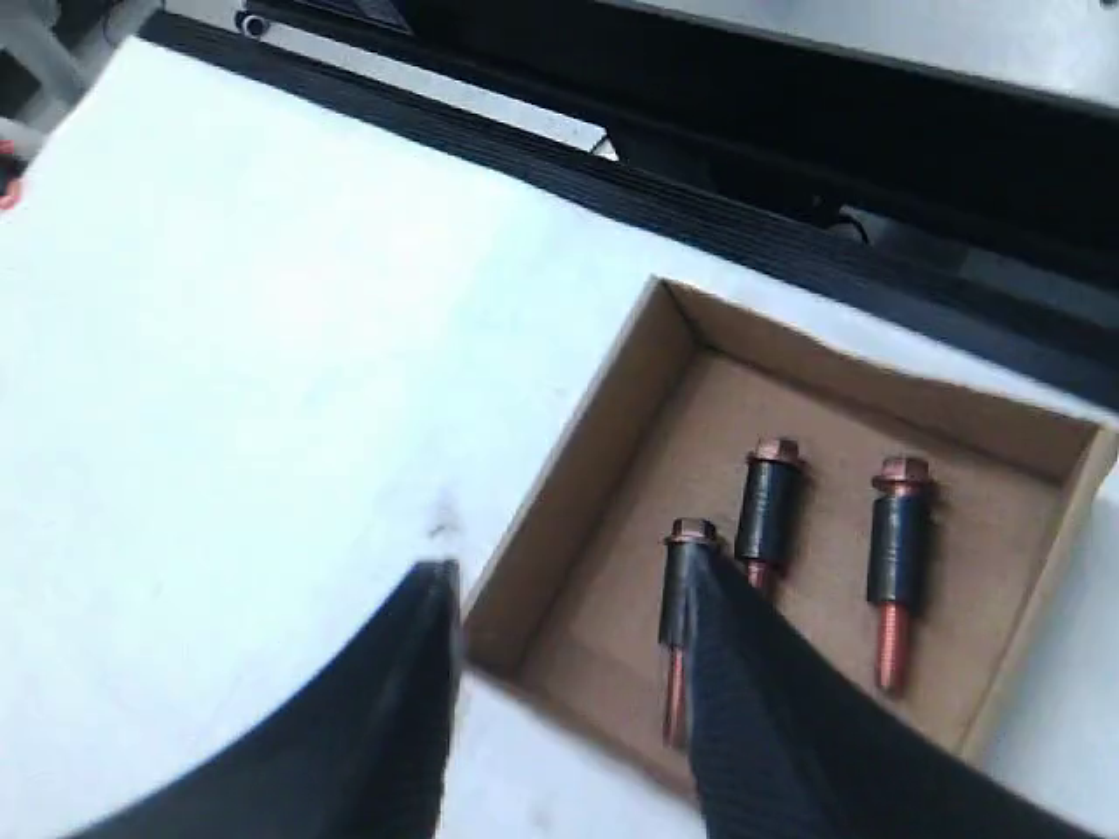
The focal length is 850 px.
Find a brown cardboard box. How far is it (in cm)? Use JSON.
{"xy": [701, 376], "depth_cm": 35.5}
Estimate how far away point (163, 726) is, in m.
0.374
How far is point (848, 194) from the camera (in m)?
0.363
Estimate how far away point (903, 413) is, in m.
0.315
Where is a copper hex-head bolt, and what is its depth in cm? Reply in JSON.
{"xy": [903, 507], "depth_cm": 30.2}
